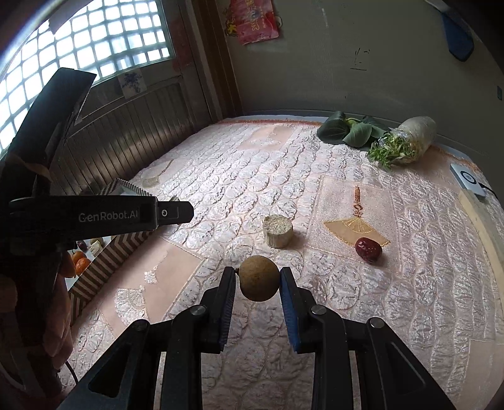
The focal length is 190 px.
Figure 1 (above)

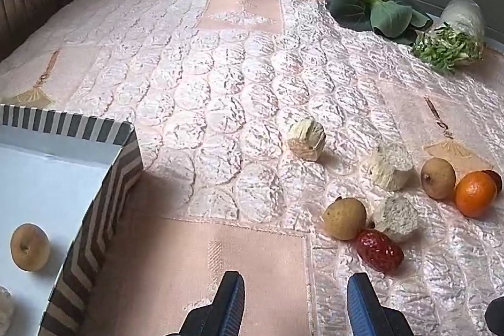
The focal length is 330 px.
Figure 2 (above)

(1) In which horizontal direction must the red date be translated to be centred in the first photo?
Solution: left
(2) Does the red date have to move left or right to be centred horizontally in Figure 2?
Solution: left
